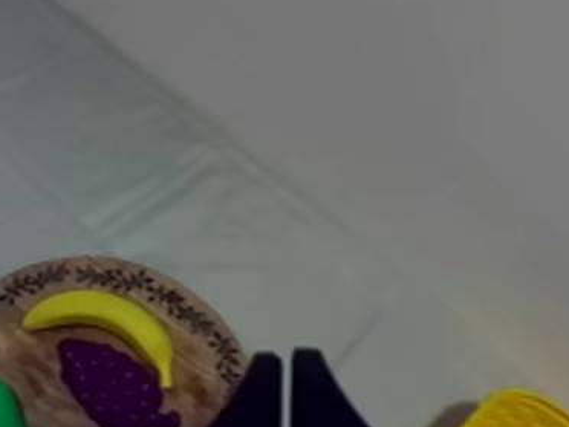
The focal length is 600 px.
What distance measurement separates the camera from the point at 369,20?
1.712 feet

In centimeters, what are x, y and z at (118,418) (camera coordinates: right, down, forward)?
(-13.4, 16.3, 44.5)

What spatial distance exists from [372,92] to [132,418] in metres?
0.364

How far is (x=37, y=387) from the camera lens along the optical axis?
48.2 cm

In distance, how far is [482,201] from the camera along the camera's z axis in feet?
1.748

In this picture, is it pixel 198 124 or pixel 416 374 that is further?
pixel 198 124

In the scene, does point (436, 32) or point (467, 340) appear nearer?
point (436, 32)

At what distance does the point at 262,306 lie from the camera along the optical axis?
1.912ft

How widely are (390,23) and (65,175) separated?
37.7 centimetres

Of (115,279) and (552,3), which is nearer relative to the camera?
(552,3)

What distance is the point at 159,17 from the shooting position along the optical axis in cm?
69.2

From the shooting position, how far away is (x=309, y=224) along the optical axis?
2.163 feet

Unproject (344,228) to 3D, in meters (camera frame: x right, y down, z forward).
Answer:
(0.067, 0.017, 0.663)

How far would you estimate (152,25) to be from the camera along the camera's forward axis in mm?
708

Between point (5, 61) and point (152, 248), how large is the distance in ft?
1.166

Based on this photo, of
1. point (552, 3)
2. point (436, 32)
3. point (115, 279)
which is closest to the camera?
point (552, 3)

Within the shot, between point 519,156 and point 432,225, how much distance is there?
12.8 centimetres

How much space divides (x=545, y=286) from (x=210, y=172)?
0.381m

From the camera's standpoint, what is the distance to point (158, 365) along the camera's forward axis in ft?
1.654

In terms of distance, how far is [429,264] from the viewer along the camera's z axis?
612 mm

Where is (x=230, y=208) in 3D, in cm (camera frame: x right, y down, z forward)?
(-5.9, -0.5, 64.7)

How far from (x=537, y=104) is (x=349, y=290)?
0.900 ft

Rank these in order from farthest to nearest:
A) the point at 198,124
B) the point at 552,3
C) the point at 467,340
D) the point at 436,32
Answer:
the point at 198,124
the point at 467,340
the point at 436,32
the point at 552,3
